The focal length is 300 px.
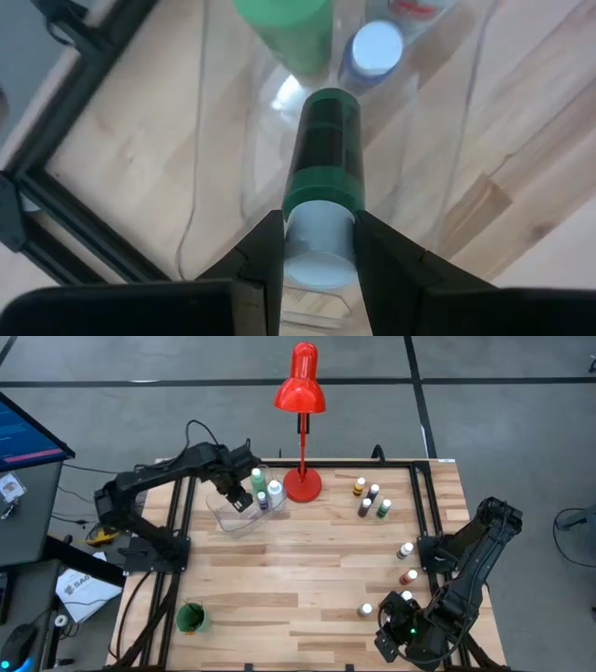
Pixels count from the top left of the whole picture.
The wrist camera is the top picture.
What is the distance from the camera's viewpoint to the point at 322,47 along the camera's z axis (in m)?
0.193

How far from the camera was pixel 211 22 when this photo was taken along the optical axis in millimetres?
267

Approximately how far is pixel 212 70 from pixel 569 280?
0.381 meters

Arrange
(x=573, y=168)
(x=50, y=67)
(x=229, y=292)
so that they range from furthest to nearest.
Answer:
1. (x=50, y=67)
2. (x=573, y=168)
3. (x=229, y=292)

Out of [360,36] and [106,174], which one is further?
[106,174]

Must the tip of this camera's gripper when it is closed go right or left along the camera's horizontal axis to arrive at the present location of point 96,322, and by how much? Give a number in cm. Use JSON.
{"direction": "left", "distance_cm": 3.4}

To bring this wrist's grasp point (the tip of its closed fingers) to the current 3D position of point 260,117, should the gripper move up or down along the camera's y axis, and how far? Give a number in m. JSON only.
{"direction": "up", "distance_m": 0.068}

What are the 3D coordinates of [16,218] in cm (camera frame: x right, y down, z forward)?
(-28.2, 4.8, 29.8)

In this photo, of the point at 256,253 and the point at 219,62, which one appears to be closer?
the point at 256,253

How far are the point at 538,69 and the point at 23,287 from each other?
55.2 centimetres

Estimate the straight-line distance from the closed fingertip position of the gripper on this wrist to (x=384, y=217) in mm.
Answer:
188

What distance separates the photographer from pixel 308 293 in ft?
1.001

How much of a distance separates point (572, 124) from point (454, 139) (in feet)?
0.313

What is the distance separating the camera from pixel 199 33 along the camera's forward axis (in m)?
0.270

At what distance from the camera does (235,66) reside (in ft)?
0.892

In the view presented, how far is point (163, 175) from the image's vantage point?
0.299 metres

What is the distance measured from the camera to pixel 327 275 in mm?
94

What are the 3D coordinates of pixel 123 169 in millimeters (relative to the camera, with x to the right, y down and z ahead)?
(-178, -2, 302)

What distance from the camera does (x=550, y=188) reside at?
263 mm

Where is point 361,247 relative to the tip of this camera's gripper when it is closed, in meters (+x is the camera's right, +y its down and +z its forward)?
(0.009, 0.004, -0.019)

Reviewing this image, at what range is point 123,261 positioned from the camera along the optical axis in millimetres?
299

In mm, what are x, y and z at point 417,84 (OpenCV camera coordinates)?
(101, -74, 259)

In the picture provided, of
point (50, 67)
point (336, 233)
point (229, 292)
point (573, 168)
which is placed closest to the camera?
point (229, 292)

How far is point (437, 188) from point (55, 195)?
0.371 meters

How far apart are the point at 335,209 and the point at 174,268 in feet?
0.904

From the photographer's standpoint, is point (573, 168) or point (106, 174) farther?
point (106, 174)

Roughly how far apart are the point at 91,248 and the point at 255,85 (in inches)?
9.06
